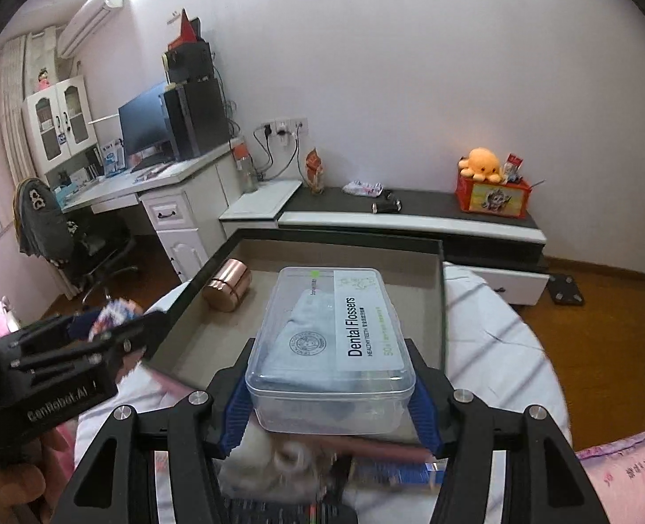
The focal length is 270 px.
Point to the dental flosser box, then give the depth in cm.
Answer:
[334,345], 10.4 cm

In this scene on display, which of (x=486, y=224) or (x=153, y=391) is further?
(x=486, y=224)

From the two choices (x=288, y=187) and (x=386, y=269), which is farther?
(x=288, y=187)

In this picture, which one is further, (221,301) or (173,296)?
(173,296)

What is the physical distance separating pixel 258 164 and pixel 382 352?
1.492 meters

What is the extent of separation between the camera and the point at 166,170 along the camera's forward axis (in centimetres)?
105.0

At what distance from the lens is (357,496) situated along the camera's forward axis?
0.152 meters

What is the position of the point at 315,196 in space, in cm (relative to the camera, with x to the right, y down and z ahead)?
(-3.3, -32.2, 132.6)

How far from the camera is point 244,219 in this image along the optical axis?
47.26 inches

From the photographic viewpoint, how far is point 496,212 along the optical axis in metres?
1.034

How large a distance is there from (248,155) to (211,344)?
48.52 inches

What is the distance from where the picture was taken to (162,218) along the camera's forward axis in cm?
109.9

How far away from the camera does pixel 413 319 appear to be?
28.7 cm

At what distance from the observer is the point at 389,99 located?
42.02 inches

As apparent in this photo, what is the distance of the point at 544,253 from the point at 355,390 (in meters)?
1.774

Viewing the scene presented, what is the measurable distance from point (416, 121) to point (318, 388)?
130.2 cm

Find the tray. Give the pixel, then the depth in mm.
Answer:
[440, 283], 268 mm

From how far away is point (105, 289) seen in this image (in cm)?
148.4

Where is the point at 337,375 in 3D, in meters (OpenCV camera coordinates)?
(0.005, 0.040, 0.090)
